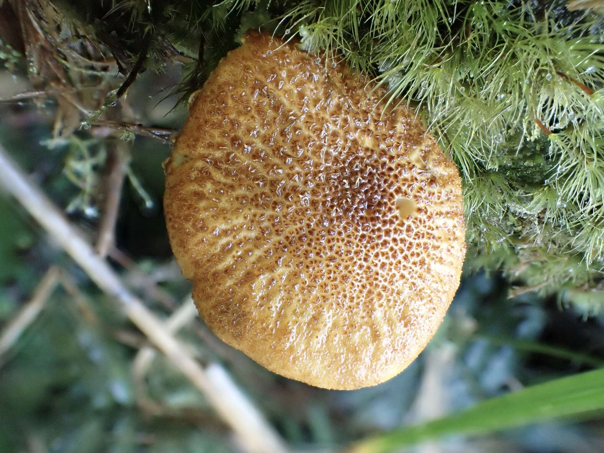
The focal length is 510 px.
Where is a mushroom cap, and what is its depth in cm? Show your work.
Location: (313, 218)
Opposite edges: (231, 52), (391, 375)
Apparent span = sqrt((391 - 231)**2 + (375 - 52)**2) = 360 px
Actual span ~ 4.4 cm
Distance from the camera = focal length * actual span / apparent span = 510 * 4.4 / 360 = 6.2 cm
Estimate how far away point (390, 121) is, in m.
0.06
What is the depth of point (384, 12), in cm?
5.5
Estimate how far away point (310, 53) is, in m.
0.06
